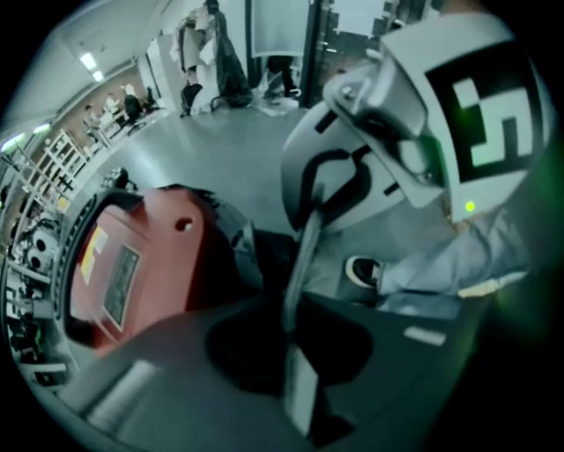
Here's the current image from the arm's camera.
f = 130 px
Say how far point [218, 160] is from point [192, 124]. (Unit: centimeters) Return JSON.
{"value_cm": 90.8}
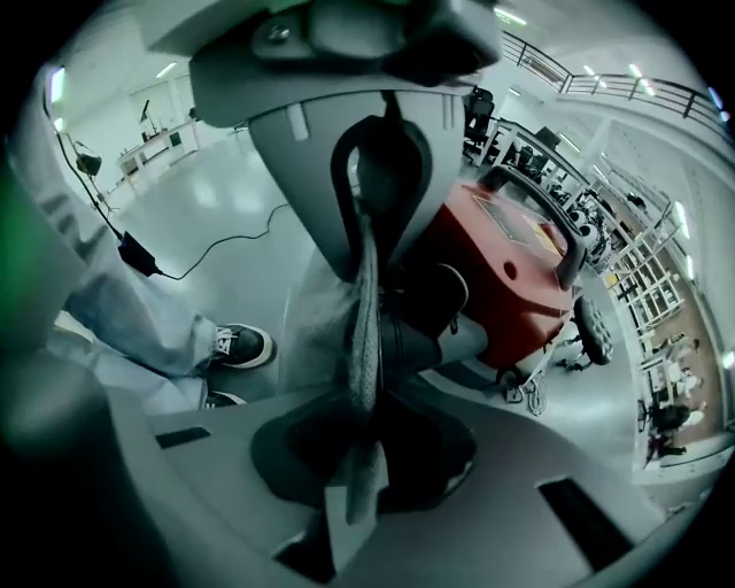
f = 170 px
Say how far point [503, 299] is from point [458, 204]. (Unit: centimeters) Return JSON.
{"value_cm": 7.3}
